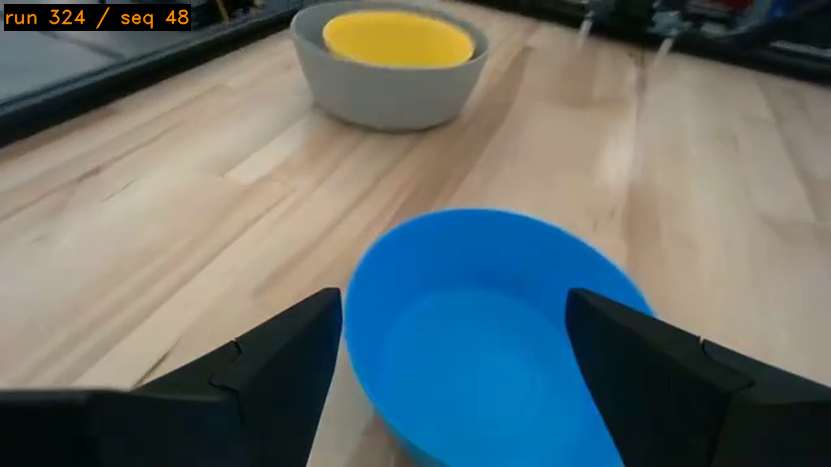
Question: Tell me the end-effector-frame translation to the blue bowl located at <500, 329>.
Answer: right 2.9 cm, down 5.8 cm, forward 8.2 cm

